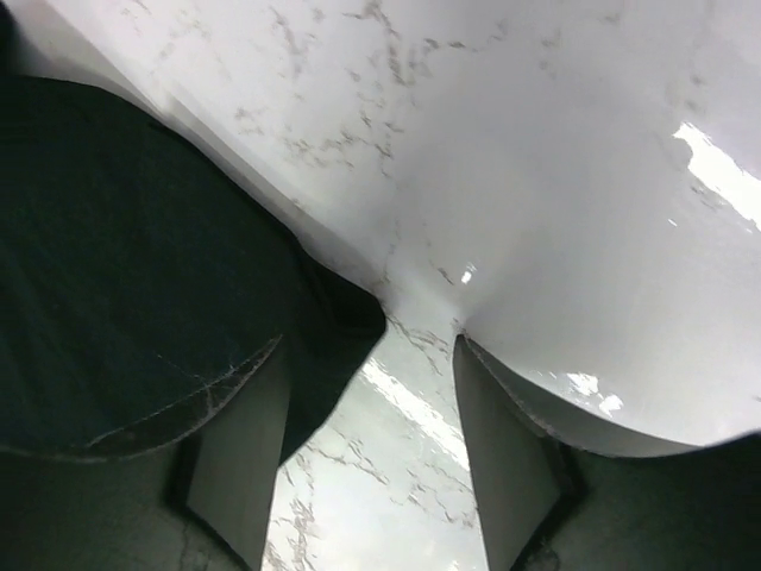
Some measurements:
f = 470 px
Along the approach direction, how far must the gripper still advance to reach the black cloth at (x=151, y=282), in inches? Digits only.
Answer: 1.9
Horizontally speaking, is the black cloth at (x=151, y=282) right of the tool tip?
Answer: no
